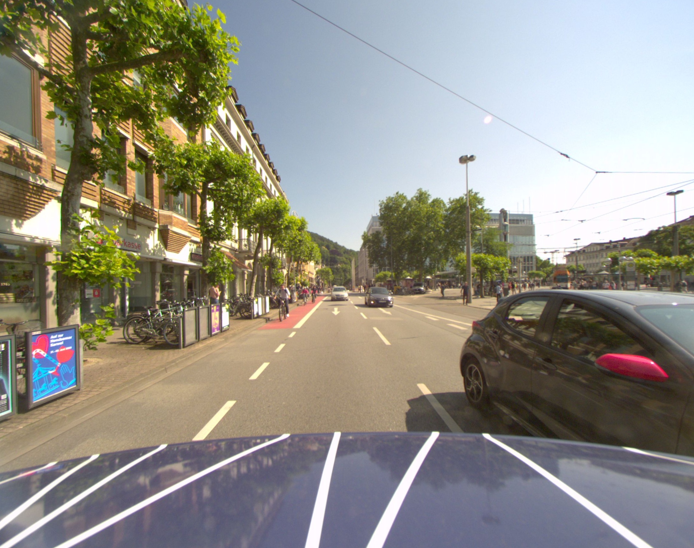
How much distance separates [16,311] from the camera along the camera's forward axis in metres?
7.36

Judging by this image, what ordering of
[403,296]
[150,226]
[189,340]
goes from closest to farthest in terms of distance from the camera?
[189,340], [150,226], [403,296]

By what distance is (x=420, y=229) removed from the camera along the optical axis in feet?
142

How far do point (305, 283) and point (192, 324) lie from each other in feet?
116

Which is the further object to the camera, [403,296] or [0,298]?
[403,296]

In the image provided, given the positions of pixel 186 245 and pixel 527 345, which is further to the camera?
pixel 186 245

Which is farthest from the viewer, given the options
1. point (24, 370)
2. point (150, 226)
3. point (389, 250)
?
point (389, 250)

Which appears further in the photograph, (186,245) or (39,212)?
(186,245)

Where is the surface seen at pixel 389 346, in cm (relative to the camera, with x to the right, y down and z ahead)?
(122, 208, 830)

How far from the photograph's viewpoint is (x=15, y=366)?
10.6ft

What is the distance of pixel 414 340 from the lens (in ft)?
30.6

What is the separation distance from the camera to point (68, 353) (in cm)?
385

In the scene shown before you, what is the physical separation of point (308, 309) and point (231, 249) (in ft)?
26.0

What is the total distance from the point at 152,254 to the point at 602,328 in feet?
49.7

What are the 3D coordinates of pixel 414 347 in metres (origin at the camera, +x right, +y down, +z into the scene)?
(1.91, 2.07, 8.17)

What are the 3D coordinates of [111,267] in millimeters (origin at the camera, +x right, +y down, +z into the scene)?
(-4503, -111, 5406)

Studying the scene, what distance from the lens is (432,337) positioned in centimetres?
981

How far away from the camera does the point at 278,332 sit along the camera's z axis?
34.7 ft

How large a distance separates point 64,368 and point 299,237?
18.8 m

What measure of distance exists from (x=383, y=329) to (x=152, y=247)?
10.9 metres

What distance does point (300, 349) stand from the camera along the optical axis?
296 inches

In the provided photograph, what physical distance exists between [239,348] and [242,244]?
1908 cm

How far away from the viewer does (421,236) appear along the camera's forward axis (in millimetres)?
42721
